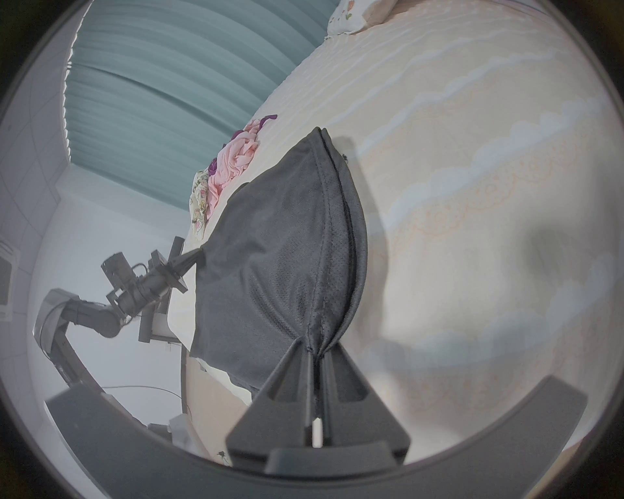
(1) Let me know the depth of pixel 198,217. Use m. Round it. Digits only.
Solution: 0.56
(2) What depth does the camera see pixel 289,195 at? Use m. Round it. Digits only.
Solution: 0.15
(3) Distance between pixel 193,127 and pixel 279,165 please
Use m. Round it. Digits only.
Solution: 1.91
